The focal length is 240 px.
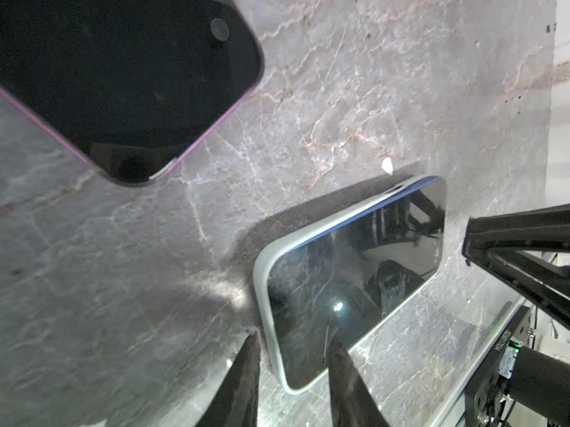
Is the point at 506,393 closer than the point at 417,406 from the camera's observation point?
No

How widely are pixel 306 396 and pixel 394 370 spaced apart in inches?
3.41

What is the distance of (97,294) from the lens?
0.264 feet

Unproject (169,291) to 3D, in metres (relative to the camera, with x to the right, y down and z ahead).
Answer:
(-0.043, 0.027, 0.092)

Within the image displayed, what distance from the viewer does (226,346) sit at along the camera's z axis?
106mm

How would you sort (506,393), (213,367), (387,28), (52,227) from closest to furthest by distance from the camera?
(52,227)
(213,367)
(387,28)
(506,393)

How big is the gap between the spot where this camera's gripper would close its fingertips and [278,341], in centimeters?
1.2

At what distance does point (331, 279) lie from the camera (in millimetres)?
117

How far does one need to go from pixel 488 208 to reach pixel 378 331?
19.8 centimetres

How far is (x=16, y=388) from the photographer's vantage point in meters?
0.073

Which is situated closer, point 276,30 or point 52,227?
point 52,227

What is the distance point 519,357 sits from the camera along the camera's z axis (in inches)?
10.97

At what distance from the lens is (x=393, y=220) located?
136 mm

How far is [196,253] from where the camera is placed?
9.5 cm

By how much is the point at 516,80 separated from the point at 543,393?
33.1 centimetres

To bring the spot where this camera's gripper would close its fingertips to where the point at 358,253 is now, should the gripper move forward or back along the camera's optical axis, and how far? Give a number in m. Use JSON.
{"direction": "forward", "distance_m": 0.030}

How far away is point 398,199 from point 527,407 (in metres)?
0.378

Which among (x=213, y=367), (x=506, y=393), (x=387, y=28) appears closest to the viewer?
(x=213, y=367)

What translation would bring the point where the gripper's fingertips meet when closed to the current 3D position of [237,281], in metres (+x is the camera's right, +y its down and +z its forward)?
(-0.024, -0.022, 0.011)

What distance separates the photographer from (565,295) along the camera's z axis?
0.460 feet

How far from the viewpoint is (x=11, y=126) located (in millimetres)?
67

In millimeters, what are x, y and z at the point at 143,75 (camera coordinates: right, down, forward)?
(-44, -40, 76)

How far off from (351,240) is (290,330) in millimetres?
50

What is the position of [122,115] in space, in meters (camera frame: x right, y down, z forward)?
(-0.049, -0.028, 0.074)

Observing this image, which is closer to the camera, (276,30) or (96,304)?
(96,304)

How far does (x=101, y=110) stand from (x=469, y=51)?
268mm

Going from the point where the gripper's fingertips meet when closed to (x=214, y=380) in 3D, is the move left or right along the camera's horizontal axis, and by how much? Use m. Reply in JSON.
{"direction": "left", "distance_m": 0.033}
